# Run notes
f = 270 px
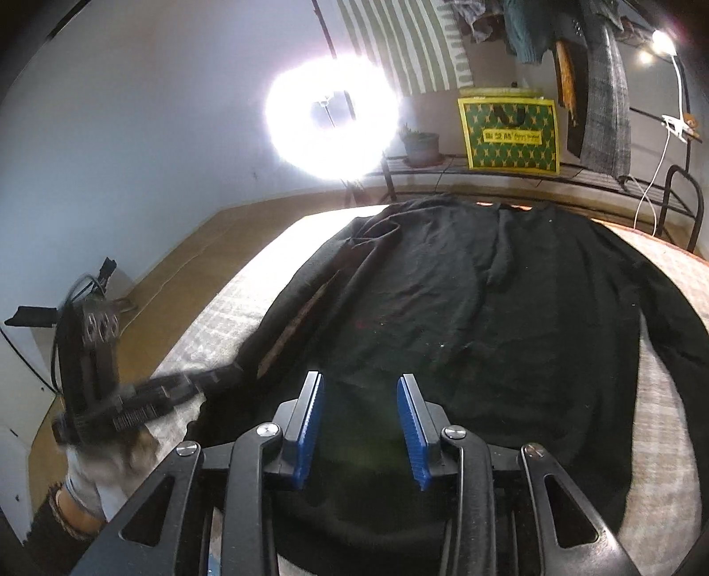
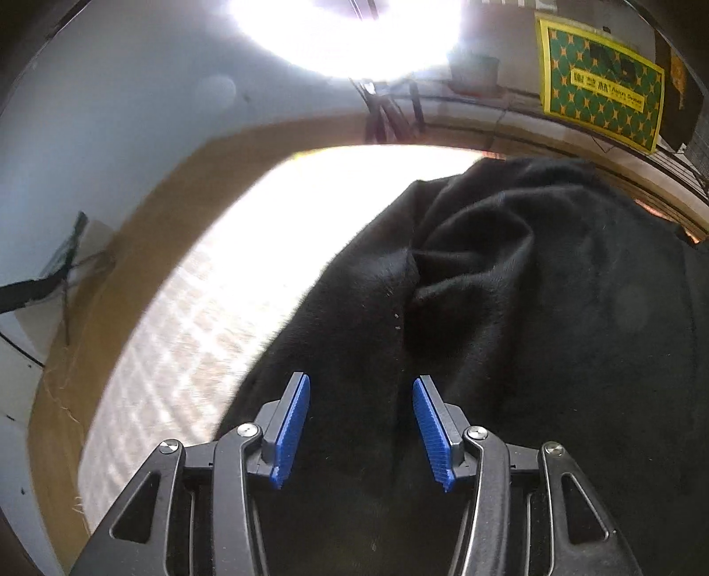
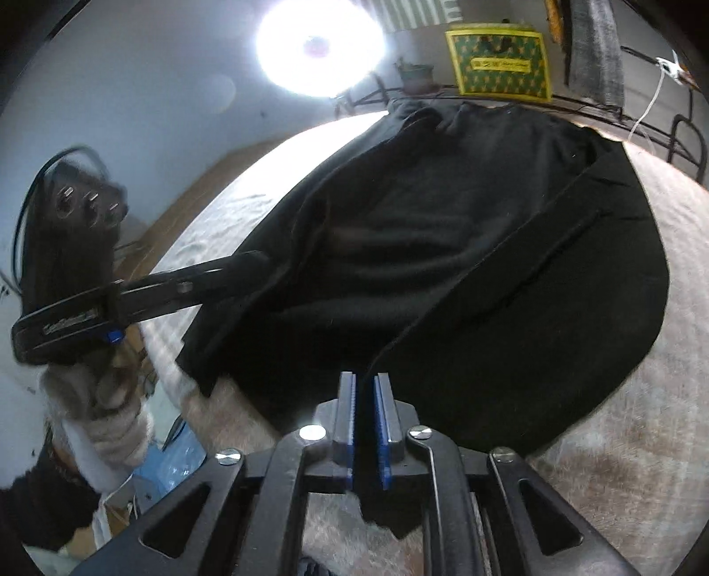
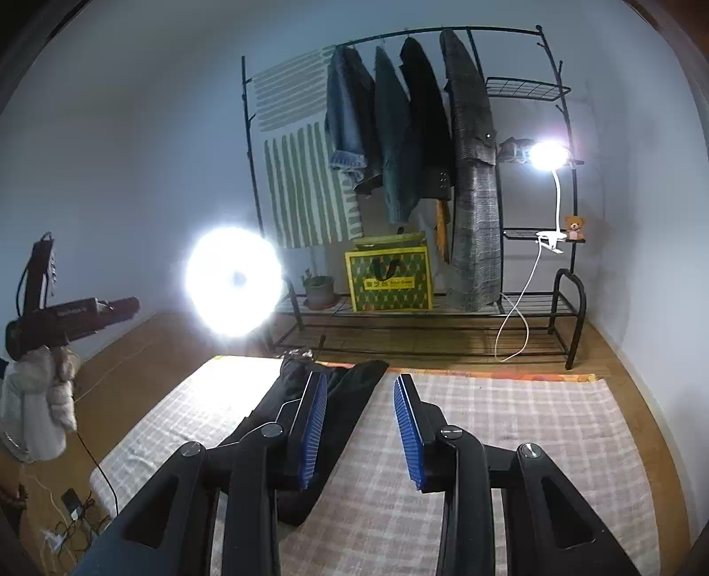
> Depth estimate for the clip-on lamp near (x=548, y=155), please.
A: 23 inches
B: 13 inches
A
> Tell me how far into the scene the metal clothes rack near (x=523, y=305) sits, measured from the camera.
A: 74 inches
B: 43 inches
B
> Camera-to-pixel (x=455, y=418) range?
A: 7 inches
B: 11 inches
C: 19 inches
C
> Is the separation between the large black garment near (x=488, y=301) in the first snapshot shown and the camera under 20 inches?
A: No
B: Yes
B
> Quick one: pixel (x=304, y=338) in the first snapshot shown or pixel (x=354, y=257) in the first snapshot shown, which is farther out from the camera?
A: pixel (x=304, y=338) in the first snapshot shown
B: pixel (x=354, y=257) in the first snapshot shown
B
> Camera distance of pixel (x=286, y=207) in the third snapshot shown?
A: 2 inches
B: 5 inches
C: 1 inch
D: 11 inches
D
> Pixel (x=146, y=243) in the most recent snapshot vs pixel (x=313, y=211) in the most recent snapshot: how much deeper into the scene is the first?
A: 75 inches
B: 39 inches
B
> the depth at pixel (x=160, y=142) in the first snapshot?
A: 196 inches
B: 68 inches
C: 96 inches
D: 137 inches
B
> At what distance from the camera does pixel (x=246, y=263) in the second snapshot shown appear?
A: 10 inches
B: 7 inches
A
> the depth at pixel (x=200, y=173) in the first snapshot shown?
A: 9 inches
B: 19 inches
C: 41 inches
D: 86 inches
D
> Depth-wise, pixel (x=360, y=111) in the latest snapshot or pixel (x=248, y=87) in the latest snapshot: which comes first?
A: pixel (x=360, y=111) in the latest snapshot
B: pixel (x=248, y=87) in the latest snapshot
A
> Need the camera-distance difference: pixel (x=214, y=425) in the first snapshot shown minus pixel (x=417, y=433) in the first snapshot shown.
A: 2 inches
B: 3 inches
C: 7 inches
C
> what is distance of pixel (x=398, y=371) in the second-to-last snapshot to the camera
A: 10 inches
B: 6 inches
B
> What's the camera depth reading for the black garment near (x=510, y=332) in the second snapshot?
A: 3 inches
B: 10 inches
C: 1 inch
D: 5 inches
D
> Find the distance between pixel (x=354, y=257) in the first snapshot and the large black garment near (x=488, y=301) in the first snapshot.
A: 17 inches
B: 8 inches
B
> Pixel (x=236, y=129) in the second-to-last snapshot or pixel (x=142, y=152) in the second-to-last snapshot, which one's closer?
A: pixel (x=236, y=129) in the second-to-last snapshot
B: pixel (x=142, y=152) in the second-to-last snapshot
B
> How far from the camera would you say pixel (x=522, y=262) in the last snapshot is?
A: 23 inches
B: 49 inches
B
